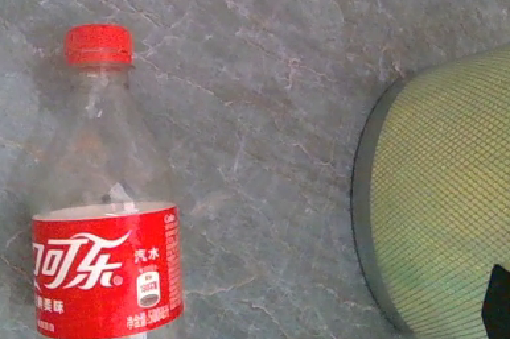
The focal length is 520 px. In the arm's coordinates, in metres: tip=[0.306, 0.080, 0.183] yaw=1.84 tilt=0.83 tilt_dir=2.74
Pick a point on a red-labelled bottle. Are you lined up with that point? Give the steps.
Red-labelled bottle: at (109, 281)
Where the gripper would land if it went straight down: (43, 235)
Offset right in the image ≈ 0.020 m
Offset up in the image ≈ -0.017 m
Image right, in the arm's axes = (cos(yaw), sin(yaw)) = (cos(1.84), sin(1.84)) = (-0.266, 0.964)
Image up, in the arm's axes = (-sin(yaw), cos(yaw)) = (-0.964, -0.266)
Move = offset right · image right + offset up · image up = 0.020 · (-0.266, 0.964) + (-0.017) · (-0.964, -0.266) = (0.011, 0.024) m
Goal = tip + move = (0.306, 0.080) + (0.011, 0.024) = (0.317, 0.104) m
Distance to move = √(0.011² + 0.024²) = 0.026 m
Lined up (within 0.02 m)? 0.026 ≥ 0.02, so no
